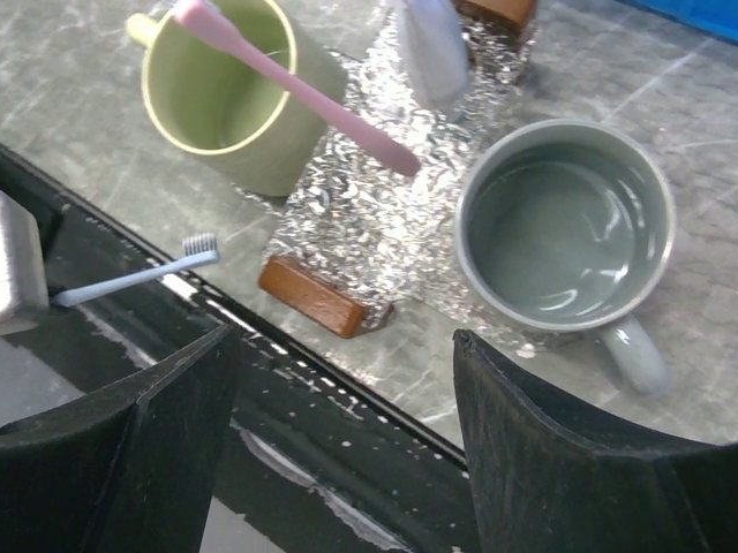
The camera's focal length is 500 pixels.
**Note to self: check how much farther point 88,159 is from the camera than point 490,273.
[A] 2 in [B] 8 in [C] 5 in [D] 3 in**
[D] 3 in

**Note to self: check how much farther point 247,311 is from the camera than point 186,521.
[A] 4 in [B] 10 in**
[B] 10 in

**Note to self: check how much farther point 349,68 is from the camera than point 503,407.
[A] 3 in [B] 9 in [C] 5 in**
[B] 9 in

